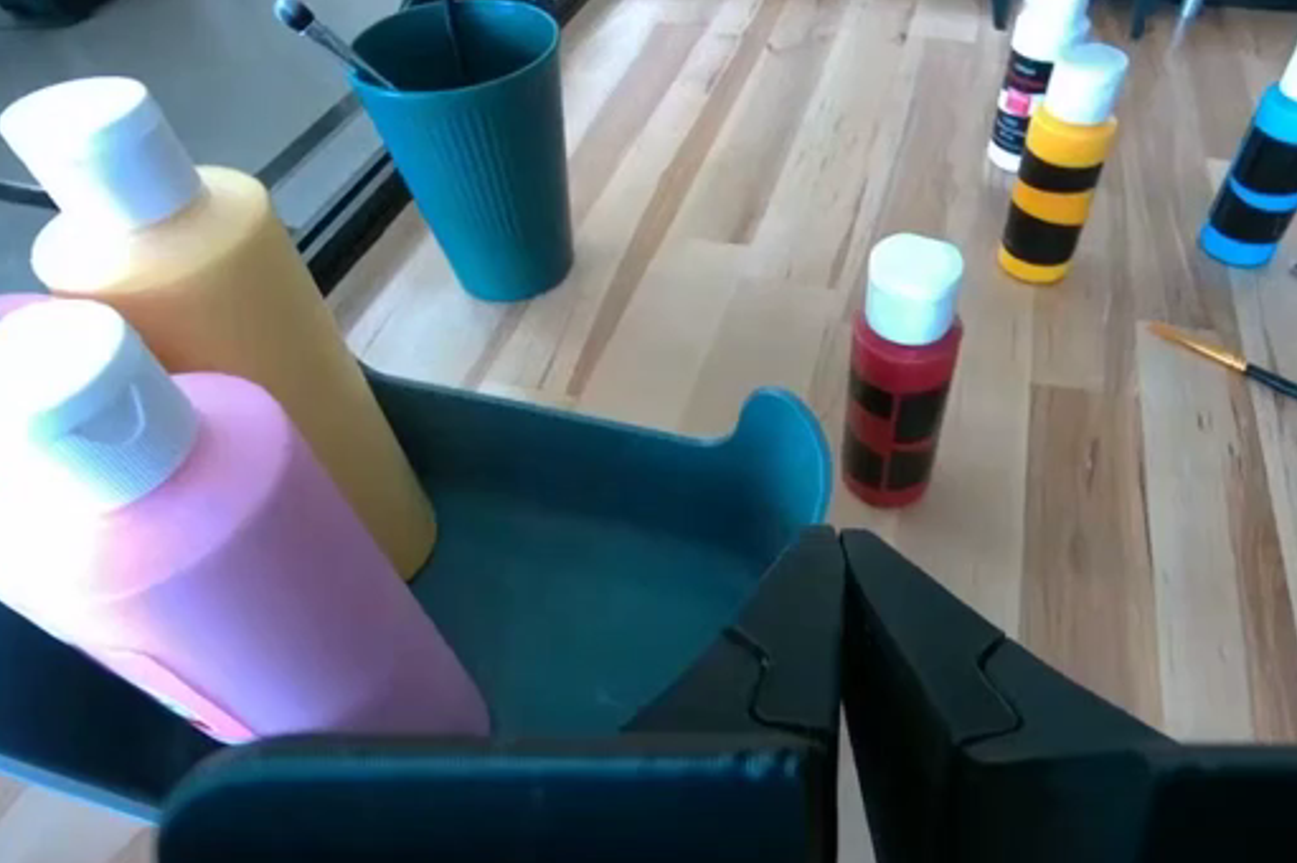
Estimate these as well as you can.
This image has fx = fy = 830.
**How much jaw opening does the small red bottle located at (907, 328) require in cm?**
Around 3.1 cm across.

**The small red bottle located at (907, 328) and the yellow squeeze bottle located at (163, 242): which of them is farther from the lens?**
I'd go with the small red bottle.

